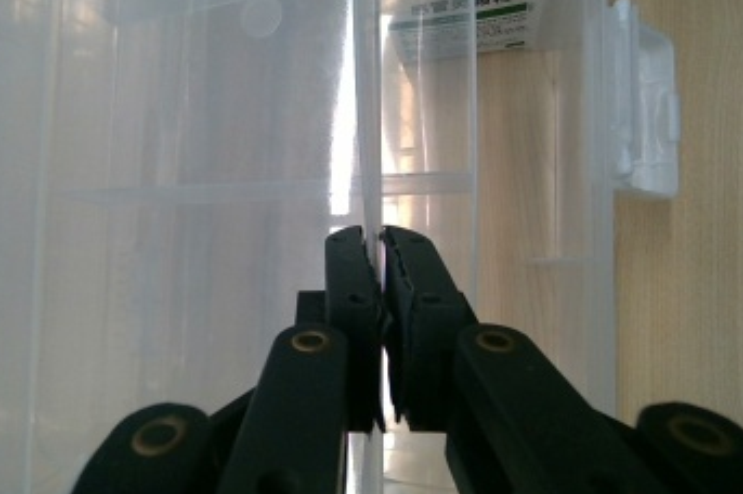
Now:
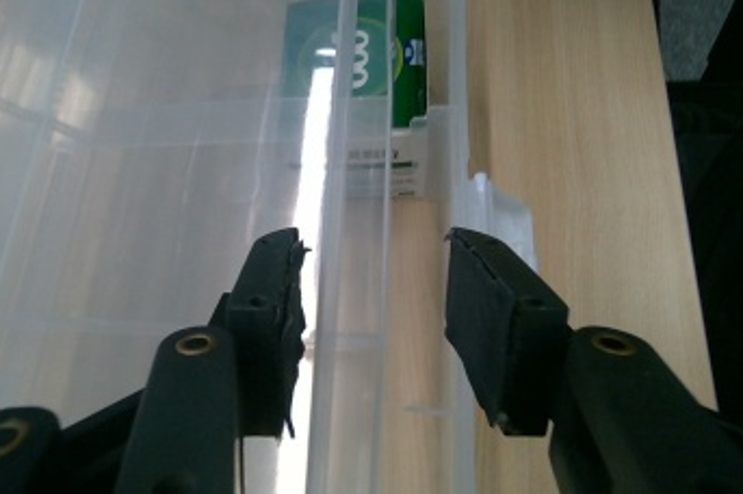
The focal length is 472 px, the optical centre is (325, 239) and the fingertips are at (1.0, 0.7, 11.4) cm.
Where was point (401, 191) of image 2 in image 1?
[510, 42]
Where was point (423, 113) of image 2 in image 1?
out of view
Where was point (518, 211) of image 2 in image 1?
[656, 46]
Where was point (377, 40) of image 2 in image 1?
out of view
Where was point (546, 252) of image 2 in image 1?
[694, 90]
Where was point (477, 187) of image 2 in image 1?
[619, 14]
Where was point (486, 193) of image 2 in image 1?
[630, 21]
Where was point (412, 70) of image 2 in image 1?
out of view
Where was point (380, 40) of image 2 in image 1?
out of view
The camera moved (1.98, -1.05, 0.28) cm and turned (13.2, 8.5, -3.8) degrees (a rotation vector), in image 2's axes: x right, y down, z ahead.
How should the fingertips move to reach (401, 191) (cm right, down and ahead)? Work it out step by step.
In image 1: (510, 42)
Lens distortion: small
Without the rotation = (510, 42) rotated by (-13.2, -8.5, 3.8) degrees = (432, 175)
Shift in x = 432 - 401 = 31 px
Pixels from centre = 432 - 325 = 107 px
Depth = (focal length * move right - pixels from centre * move ahead) / shift = (472 * 1.98 - 107 * 0.28) / 31 = (934.56 - 29.96) / 31 = 904.6 / 31 = 29.2 cm
Right of the camera = (x - centre x) * depth / focal length = (401 - 325) * 29.2 / 472 = 4.7 cm
Down from the camera = (y - centre y) * depth / focal length = (191 - 239) * 29.2 / 472 = -3.0 cm
From the fingertips = (right, down, depth) - fingertips = (4.7, -3.0, 29.2) - (1.0, 0.7, 11.4) = (3.7, -3.7, 17.8) cm
Would the fingertips close on that exact spot? no
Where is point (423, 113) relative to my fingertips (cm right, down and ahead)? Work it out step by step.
In image 1: out of view, so can't triangulate
Depth by eye: about 22.4 cm
Right of the camera = (x - centre x) * depth / focal length = (423 - 325) * 22.4 / 472 = 4.7 cm
Down from the camera = (y - centre y) * depth / focal length = (113 - 239) * 22.4 / 472 = -6.0 cm
From the fingertips = (right, down, depth) - fingertips = (4.7, -6.0, 22.4) - (1.0, 0.7, 11.4) = (3.7, -6.7, 11.0) cm
Would the fingertips close on that exact spot? no
